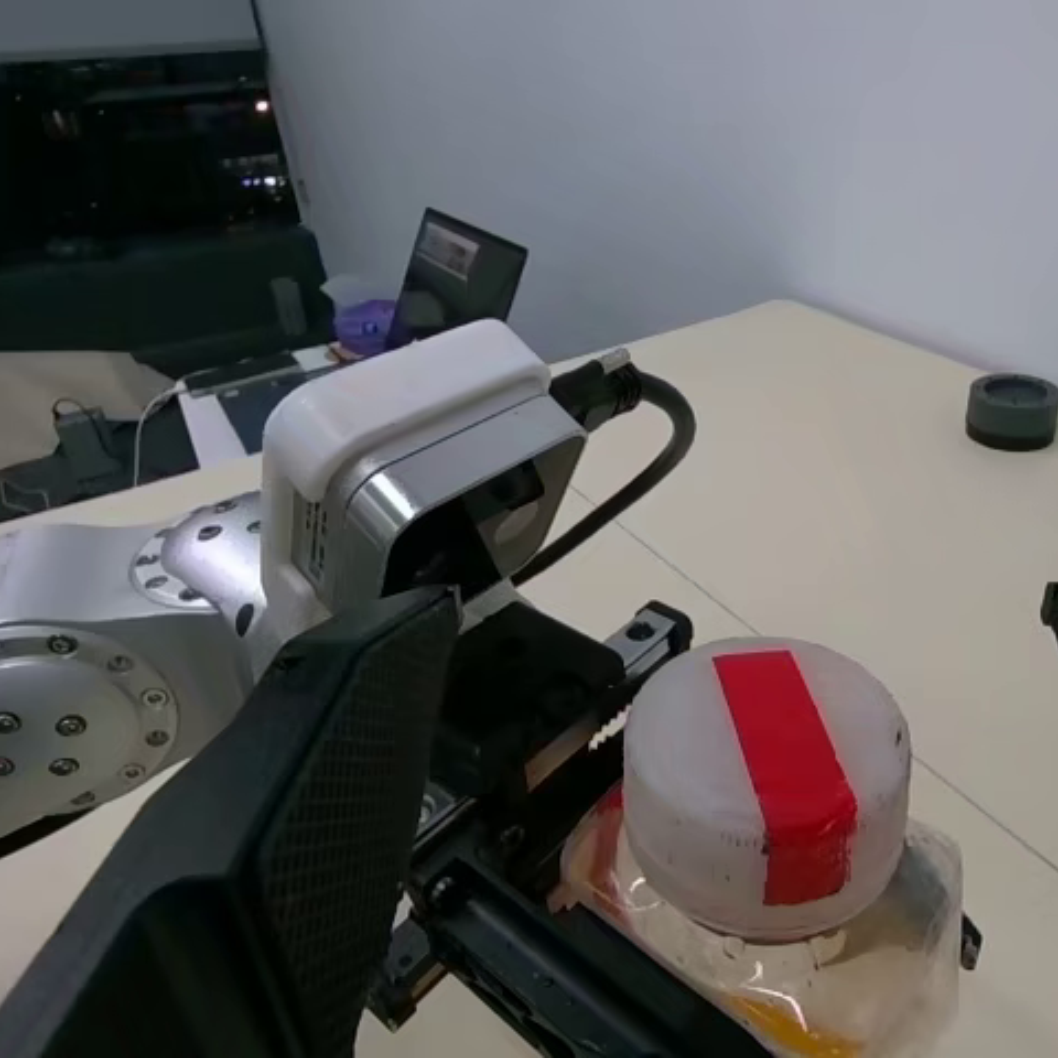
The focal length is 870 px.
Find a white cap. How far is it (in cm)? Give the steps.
Position in the image: (768, 761)
Edge pixels: (767, 640), (767, 940)
Size in the image = 940 − 640 = 300 px
Actual size ≈ 4.3 cm
Distance = focal length × actual size / size in the image = 870 × 4.3 / 300 = 12.5 cm
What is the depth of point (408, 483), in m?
0.130
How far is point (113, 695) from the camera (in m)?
0.199
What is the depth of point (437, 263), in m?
1.077
